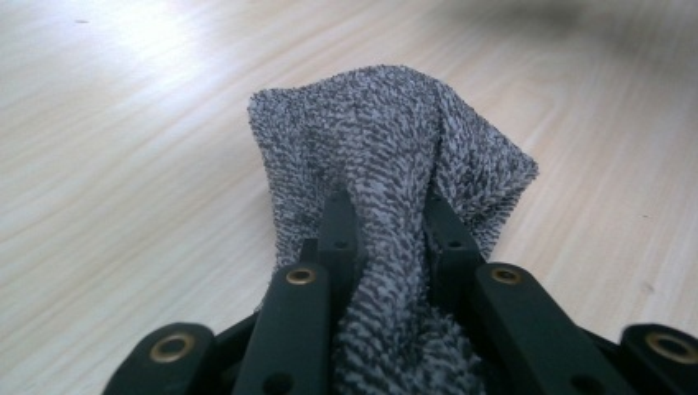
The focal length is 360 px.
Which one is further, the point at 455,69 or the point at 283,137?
the point at 455,69

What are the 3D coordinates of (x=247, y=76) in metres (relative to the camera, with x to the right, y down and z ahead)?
(-0.056, -0.067, 0.198)

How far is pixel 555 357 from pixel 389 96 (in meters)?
0.073

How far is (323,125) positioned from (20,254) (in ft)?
0.432

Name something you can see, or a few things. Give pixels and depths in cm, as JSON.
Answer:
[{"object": "grey cloth", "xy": [387, 155], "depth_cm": 9.1}]

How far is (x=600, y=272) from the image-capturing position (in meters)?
0.161

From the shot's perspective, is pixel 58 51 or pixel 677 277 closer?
pixel 677 277

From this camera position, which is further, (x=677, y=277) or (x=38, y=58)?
(x=38, y=58)

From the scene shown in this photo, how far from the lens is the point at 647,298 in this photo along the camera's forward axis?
0.516ft

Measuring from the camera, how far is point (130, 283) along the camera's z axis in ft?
0.448

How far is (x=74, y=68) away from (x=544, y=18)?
30.5cm

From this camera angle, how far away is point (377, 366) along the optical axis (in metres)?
0.065

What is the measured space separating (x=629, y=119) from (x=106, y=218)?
0.942 feet

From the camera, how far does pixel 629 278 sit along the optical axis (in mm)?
161

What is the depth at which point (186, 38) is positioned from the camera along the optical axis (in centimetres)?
20.8

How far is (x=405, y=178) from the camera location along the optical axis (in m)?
0.089

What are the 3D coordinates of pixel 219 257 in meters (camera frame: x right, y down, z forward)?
(-0.052, 0.025, 0.146)

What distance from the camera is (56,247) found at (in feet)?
0.460
